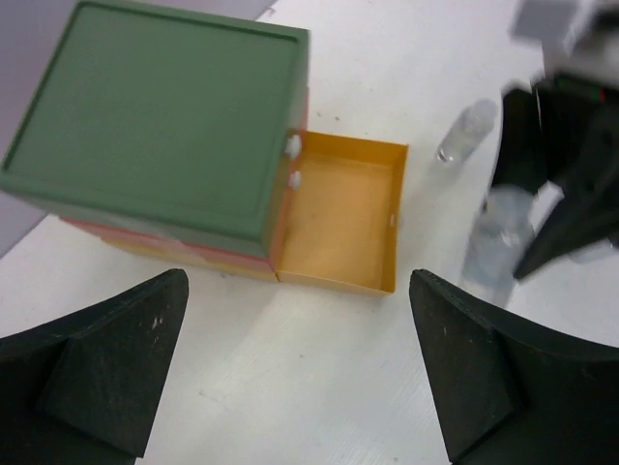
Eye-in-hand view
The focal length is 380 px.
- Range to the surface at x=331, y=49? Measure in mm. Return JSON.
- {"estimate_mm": 572}
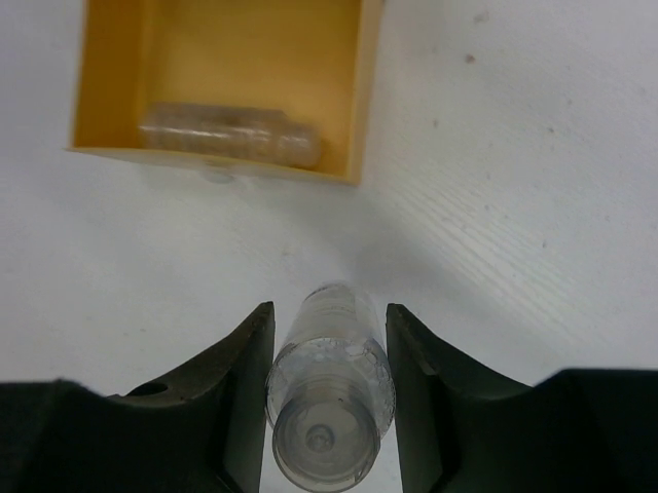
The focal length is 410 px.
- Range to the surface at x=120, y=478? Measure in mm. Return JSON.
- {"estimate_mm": 48}
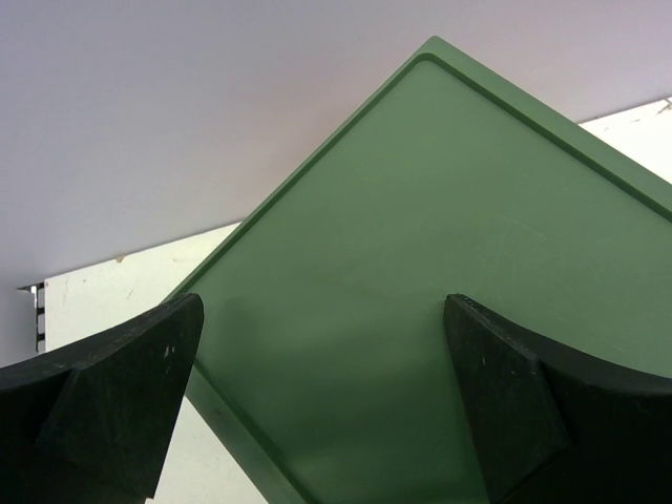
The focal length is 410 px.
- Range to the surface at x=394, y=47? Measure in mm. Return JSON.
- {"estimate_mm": 241}
